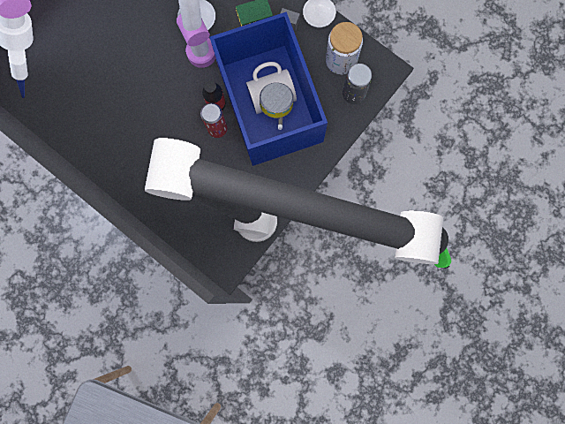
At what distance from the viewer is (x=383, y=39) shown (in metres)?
2.49

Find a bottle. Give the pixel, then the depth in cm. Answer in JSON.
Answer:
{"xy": [214, 94], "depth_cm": 147.1}

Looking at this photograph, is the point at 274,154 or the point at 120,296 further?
the point at 120,296

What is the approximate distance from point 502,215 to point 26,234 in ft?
6.38

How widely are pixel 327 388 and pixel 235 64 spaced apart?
1.32 metres

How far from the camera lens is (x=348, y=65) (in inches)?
60.13

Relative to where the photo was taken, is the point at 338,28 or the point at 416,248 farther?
the point at 338,28

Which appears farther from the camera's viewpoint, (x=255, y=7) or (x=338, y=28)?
(x=255, y=7)

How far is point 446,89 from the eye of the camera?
2456 mm

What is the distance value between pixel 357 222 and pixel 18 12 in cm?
74.8

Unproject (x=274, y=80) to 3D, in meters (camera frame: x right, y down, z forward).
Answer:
(-0.019, -0.336, 1.494)

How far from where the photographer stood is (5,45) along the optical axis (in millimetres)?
1164

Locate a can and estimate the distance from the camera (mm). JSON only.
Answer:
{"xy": [276, 100], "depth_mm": 1437}

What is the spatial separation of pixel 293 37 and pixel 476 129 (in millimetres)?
1273

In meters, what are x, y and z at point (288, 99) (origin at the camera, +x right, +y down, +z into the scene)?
(0.014, -0.278, 1.439)

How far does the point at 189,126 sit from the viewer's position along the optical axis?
5.149 ft

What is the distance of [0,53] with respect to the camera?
1.61 metres

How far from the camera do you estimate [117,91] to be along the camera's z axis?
5.207ft

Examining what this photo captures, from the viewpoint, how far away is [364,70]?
4.743 ft
